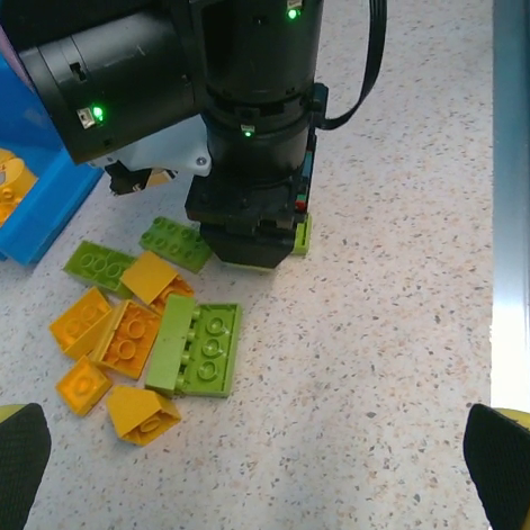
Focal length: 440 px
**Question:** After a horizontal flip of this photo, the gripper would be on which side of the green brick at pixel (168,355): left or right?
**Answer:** left

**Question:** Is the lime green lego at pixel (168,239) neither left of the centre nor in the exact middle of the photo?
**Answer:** no

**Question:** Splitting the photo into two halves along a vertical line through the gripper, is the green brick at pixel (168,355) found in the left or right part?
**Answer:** left

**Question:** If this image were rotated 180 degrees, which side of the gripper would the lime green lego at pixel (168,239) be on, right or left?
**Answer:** right

